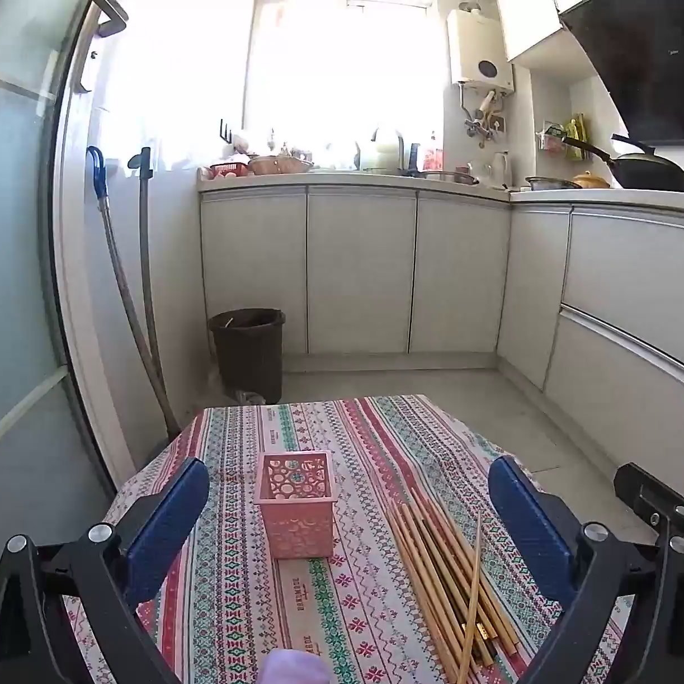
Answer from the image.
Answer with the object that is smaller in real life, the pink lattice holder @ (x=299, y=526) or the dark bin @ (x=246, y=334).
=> The pink lattice holder
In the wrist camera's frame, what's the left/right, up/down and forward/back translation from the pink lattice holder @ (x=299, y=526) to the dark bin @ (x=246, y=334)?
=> 26.6 centimetres to the left, then 25.2 centimetres up, then 70.0 centimetres forward
